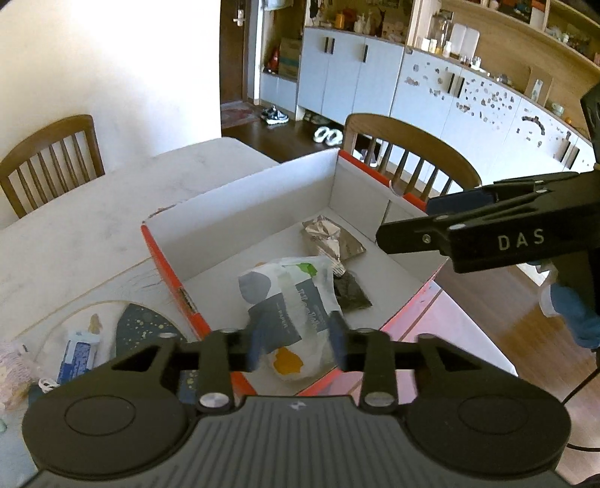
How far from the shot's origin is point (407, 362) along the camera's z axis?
8.7cm

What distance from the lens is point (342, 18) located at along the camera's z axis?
172.5cm

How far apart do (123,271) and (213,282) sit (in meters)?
0.13

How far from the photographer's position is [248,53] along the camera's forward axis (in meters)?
2.40

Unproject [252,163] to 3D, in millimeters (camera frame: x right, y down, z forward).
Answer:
(-89, -175, 534)

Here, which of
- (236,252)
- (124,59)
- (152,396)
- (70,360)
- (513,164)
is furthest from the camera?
(513,164)

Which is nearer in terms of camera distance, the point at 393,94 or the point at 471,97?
the point at 471,97

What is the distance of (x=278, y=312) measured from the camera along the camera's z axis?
0.766ft

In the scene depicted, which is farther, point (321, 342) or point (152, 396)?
point (321, 342)

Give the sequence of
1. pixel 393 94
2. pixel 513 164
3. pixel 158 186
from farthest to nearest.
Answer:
pixel 393 94 → pixel 513 164 → pixel 158 186

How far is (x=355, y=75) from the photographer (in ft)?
5.87

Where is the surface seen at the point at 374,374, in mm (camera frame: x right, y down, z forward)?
(22, 34, 71)

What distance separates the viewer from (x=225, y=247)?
1.126ft

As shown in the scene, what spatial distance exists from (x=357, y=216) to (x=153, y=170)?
0.40m

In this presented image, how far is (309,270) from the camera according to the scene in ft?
0.81

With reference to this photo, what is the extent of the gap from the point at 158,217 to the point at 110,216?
9.17 inches

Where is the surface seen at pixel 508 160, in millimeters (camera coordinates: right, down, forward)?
(1252, -543, 1259)

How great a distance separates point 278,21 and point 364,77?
4.188 ft

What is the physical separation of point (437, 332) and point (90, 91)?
1266mm

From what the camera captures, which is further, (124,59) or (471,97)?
(471,97)

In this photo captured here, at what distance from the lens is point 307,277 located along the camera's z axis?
242 mm

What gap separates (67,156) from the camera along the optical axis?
0.78m

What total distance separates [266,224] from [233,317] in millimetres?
134
